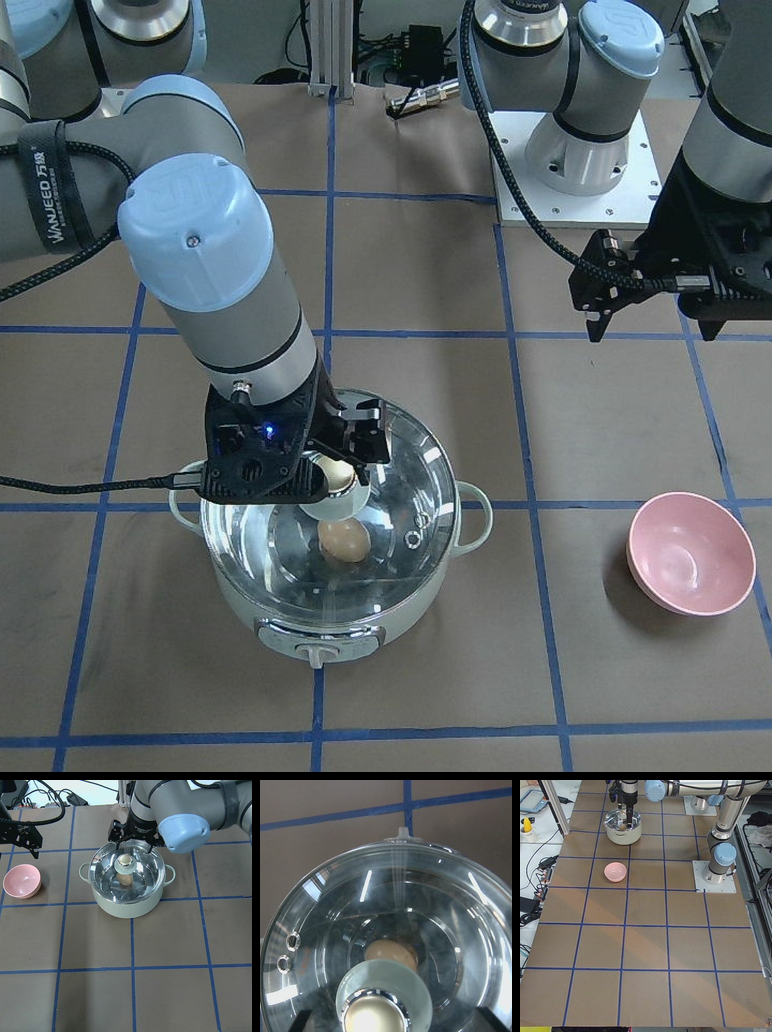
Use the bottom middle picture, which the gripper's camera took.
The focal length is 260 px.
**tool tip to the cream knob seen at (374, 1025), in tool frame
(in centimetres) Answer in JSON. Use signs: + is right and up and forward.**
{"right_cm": -1.1, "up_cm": -0.4, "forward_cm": -0.6}

